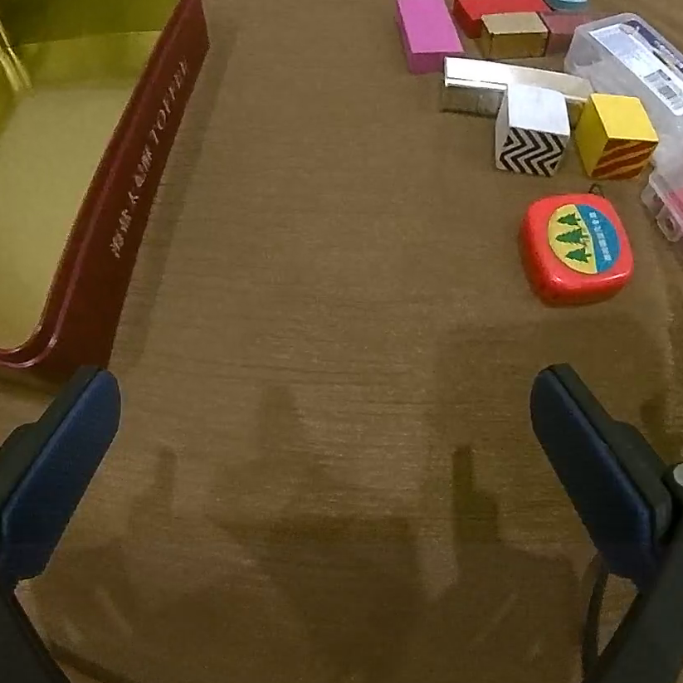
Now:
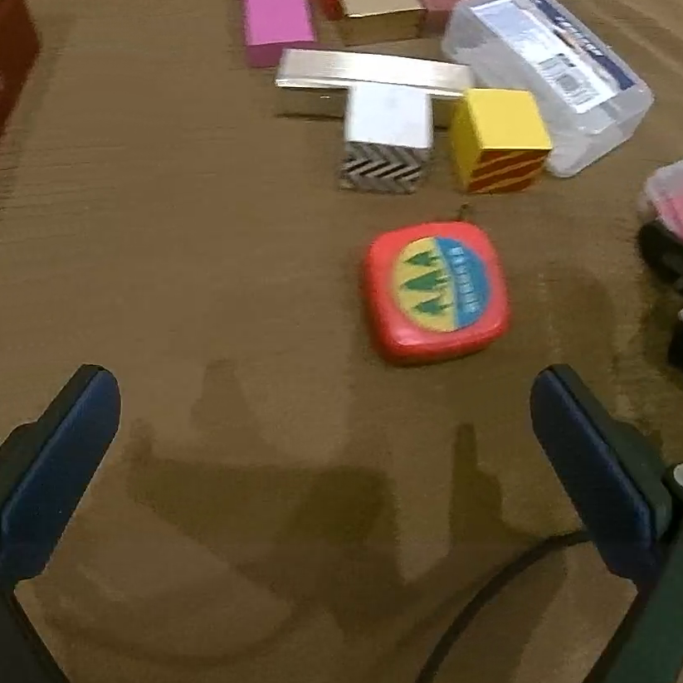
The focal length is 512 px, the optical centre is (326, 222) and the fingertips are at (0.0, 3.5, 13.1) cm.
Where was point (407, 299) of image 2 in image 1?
[559, 249]
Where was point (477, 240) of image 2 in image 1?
[607, 208]
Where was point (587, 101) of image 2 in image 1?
out of view
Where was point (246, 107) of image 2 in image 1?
[409, 105]
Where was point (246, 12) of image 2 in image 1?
[403, 26]
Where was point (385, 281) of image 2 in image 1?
[541, 236]
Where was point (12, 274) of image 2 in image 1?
[202, 229]
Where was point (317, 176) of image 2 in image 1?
[475, 160]
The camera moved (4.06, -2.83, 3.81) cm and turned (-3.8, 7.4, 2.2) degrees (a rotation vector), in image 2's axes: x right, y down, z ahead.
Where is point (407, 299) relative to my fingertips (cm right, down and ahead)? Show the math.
In image 1: (559, 249)
Lens distortion: significant, but it mostly cancels in the depth
With the camera's turn undone = (559, 249) rotated by (3.8, -7.4, -2.2) degrees = (483, 207)
Shift in y = 207 - 299 = -92 px
Pixels from centre = 207 - 222 = -15 px
Depth = (focal length * move down - pixels from centre * move ahead) / shift = (512 * (-2.83) - (-15) * 3.81) / (-92) = (-1448.96 - (-57.15)) / (-92) = -1391.81 / (-92) = 15.1 cm
Right of the camera = (x - centre x) * depth / focal length = (407 - 326) * 15.1 / 512 = 2.4 cm
Down from the camera = (y - centre y) * depth / focal length = (299 - 222) * 15.1 / 512 = 2.3 cm
From the fingertips = (right, down, depth) - fingertips = (2.4, 2.3, 15.1) - (0.0, 3.5, 13.1) = (2.4, -1.2, 2.0) cm
Would closing now pinch that exact spot? no
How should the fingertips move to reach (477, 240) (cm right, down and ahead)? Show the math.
In image 1: (607, 208)
Lens distortion: significant, but it mostly cancels in the depth
With the camera's turn undone = (607, 208) rotated by (3.8, -7.4, -2.2) degrees = (526, 167)
Shift in y = 167 - 240 = -73 px
Pixels from centre = 167 - 222 = -55 px
Depth = (focal length * move down - pixels from centre * move ahead) / shift = (512 * (-2.83) - (-55) * 3.81) / (-73) = (-1448.96 - (-209.55)) / (-73) = -1239.41 / (-73) = 17.0 cm
Right of the camera ~ 5.2 cm
Down from the camera ~ 0.6 cm
From the fingertips = (right, down, depth) - fingertips = (5.2, 0.6, 17.0) - (0.0, 3.5, 13.1) = (5.2, -2.9, 3.9) cm
Would closing now pinch that exact spot? no
